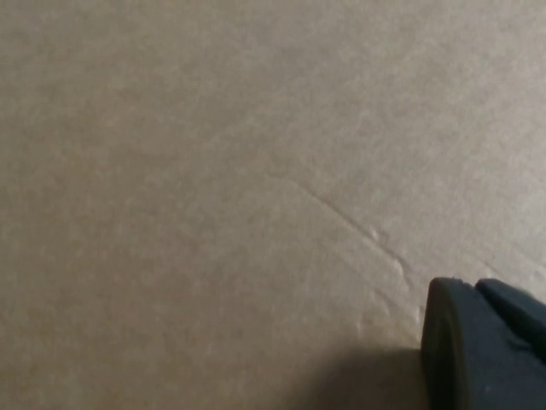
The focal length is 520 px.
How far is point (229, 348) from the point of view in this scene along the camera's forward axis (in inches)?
5.02

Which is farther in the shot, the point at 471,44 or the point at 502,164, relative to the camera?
the point at 471,44

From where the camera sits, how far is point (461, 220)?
15.6 centimetres

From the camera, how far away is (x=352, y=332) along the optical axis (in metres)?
0.133

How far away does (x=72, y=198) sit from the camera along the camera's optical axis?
145 millimetres

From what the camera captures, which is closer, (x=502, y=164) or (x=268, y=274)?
(x=268, y=274)

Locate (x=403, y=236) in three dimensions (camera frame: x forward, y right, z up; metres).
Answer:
(0.151, 0.039, -0.007)

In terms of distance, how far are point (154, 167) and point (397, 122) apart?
8.2 cm

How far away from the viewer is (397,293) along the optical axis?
0.141 meters

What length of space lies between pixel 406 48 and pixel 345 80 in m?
0.032

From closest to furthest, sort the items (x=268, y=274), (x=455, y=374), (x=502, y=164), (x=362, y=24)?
1. (x=455, y=374)
2. (x=268, y=274)
3. (x=502, y=164)
4. (x=362, y=24)

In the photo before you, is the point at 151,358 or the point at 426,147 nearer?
the point at 151,358

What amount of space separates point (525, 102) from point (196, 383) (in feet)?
0.493

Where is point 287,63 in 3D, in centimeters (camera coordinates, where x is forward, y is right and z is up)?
(18.5, 0.7, 5.3)

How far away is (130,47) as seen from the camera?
0.180 meters

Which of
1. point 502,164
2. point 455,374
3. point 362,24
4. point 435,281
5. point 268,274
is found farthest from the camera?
point 362,24

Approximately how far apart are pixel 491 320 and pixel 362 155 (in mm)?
81

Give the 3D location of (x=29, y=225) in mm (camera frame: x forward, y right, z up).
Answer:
(139, -64, -4)

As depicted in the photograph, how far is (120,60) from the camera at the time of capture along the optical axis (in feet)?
0.579

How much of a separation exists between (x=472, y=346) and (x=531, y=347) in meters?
0.010

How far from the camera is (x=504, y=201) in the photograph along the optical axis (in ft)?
0.531

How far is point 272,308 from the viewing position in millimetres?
134

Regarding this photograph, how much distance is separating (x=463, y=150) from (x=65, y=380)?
0.445ft
